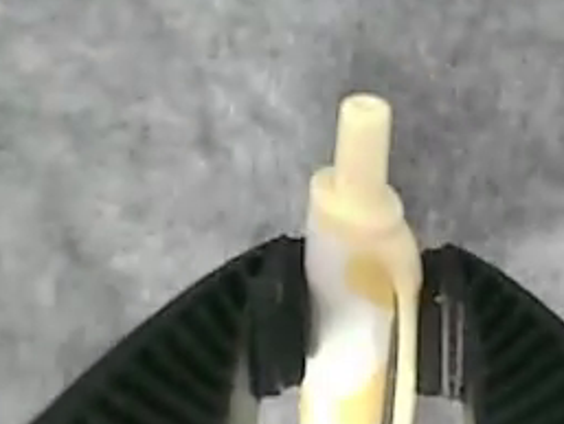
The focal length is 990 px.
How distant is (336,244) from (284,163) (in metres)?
0.036

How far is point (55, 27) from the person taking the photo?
0.146m

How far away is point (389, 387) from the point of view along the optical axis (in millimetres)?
130

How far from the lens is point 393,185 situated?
0.150m

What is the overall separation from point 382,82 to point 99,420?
6.5 centimetres

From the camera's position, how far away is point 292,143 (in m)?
0.149

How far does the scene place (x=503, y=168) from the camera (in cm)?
14.5

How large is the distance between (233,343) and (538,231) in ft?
0.192

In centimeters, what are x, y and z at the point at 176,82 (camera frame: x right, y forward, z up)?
(-1.5, 14.7, 1.9)

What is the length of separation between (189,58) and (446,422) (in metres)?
0.074

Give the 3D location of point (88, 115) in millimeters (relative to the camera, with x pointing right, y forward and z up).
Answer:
(-28, 152, 14)

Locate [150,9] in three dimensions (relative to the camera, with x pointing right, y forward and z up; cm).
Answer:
(-1.9, 14.2, 2.9)

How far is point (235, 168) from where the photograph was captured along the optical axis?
0.500 feet

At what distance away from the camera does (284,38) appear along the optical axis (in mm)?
141

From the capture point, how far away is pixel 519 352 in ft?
0.355

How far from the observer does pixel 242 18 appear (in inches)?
5.52

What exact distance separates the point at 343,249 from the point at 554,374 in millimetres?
28
